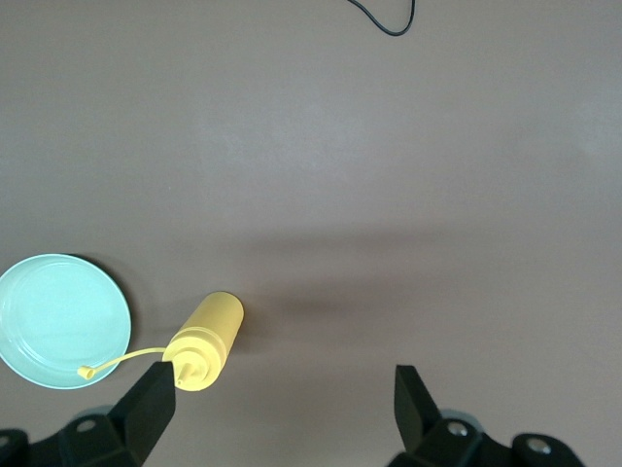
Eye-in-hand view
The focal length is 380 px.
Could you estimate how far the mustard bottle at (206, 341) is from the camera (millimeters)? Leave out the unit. 392
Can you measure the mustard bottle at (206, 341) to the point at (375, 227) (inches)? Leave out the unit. 10.8
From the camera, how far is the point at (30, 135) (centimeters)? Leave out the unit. 51.2
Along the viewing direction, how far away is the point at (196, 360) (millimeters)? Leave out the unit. 387
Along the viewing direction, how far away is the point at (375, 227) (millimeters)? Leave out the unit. 534
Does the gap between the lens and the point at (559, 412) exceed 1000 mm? no
